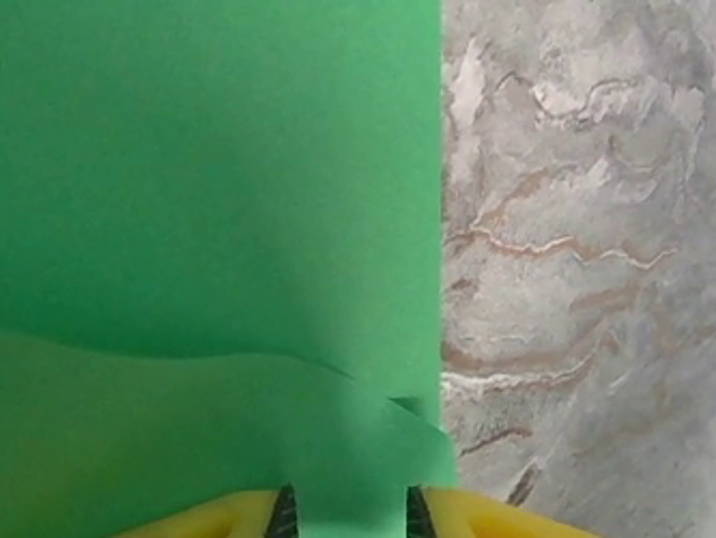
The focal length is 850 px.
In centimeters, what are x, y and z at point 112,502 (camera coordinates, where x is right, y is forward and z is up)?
(-2.2, 7.5, -2.0)

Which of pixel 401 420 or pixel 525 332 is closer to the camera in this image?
pixel 401 420

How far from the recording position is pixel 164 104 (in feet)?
0.22

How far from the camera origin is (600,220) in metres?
0.13

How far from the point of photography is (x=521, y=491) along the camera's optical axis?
138 millimetres

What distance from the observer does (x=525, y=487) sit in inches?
5.45

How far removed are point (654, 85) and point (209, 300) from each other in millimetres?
85

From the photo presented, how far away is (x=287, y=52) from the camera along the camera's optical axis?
0.07m

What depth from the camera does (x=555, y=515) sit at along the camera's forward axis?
0.15 m

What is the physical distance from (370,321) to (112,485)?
0.03 meters

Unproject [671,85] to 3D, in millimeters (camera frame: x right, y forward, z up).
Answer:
(50, 134, 29)

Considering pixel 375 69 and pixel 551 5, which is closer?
pixel 375 69

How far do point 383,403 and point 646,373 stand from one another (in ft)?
0.26

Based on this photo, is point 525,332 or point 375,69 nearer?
point 375,69

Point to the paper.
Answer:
(69,130)

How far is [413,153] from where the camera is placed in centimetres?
9.0

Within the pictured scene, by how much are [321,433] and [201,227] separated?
30 mm

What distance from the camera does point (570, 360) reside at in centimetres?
13.7
